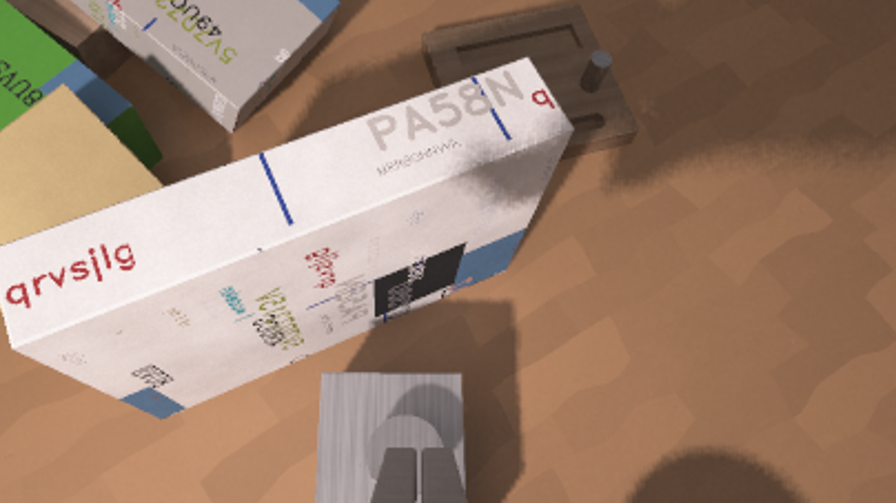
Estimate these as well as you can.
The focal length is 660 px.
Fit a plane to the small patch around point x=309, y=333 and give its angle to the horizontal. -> around 90 deg
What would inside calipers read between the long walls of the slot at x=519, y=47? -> around 15 millimeters
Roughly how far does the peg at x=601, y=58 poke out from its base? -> around 19 millimeters
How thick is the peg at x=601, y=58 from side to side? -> around 10 millimeters
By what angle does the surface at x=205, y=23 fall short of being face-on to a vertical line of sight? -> around 22 deg
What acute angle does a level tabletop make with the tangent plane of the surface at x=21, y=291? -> around 0 deg
